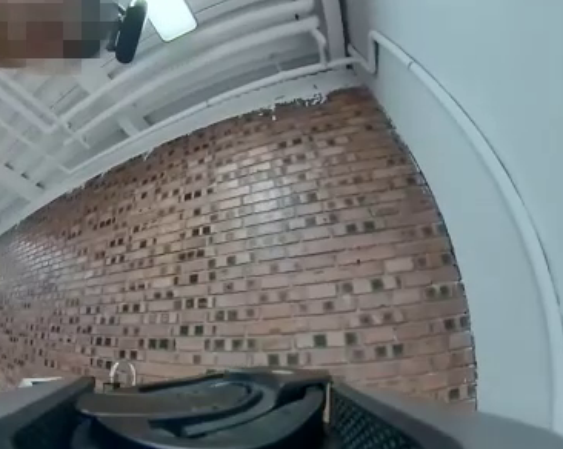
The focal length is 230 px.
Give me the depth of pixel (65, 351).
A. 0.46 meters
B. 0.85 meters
B
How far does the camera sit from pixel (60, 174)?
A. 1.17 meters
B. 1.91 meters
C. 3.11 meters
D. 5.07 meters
B
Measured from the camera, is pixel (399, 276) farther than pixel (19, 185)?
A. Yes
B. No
B
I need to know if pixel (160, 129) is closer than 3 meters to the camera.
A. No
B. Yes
B
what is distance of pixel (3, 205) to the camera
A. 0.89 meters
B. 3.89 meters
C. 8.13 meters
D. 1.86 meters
D
